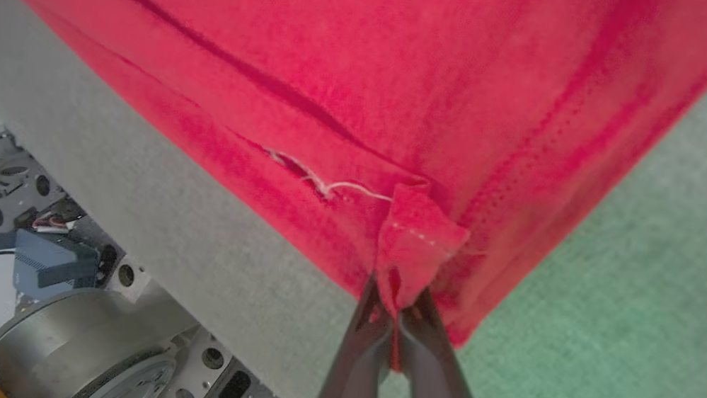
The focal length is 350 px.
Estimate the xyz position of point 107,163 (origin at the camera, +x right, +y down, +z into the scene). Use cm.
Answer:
(-9.6, -1.4, 14.4)

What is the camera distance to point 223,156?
0.119m

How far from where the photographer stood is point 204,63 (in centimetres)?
11.1

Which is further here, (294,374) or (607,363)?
(294,374)

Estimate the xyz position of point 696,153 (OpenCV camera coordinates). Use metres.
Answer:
(0.079, -0.011, 0.071)

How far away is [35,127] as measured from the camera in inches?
6.12

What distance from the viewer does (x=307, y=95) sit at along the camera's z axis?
4.09 inches

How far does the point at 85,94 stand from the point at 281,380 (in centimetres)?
13.3

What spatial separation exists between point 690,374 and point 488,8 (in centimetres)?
10.6

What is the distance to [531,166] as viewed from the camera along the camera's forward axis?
83 mm

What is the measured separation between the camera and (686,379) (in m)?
0.078

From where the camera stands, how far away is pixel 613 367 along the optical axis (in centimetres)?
8.5

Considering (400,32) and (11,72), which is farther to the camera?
(11,72)

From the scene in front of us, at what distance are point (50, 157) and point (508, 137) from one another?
7.16 inches

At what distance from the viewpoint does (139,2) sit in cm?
11.5

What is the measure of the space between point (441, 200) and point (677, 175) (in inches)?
2.19

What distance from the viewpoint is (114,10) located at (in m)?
0.116

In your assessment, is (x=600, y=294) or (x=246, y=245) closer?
(x=600, y=294)

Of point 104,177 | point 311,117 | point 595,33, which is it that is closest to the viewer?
point 595,33

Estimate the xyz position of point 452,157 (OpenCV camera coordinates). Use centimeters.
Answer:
(2.6, -1.1, 9.1)

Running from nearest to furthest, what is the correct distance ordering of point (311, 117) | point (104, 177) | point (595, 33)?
point (595, 33)
point (311, 117)
point (104, 177)

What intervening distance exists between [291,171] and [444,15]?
0.062 meters

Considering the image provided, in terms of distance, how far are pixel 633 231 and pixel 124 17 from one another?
16.1 cm
